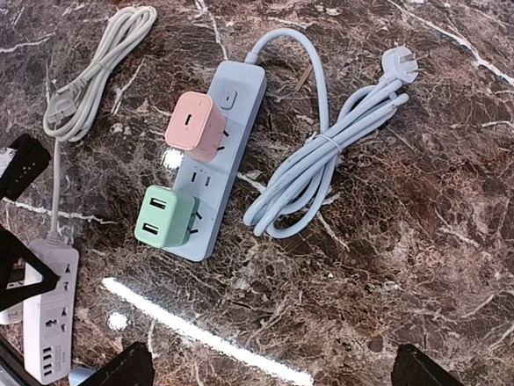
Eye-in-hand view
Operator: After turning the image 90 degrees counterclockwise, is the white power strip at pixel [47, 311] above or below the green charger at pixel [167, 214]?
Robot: below
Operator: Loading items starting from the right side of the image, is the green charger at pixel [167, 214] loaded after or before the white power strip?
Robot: before
